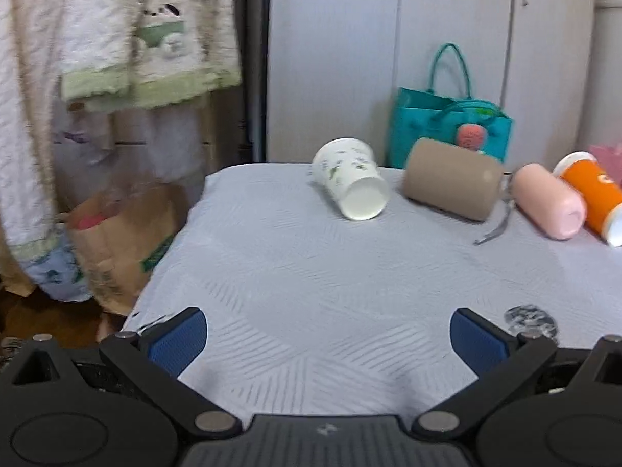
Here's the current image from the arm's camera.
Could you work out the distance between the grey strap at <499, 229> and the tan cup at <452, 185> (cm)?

about 7.7 centimeters

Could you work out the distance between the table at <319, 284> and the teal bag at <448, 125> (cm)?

about 67.2 centimeters

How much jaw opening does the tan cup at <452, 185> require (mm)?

about 76 millimeters

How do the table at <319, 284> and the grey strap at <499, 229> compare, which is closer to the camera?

the table

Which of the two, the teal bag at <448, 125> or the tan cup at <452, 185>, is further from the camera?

the teal bag

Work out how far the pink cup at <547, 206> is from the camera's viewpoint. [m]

about 0.381 meters

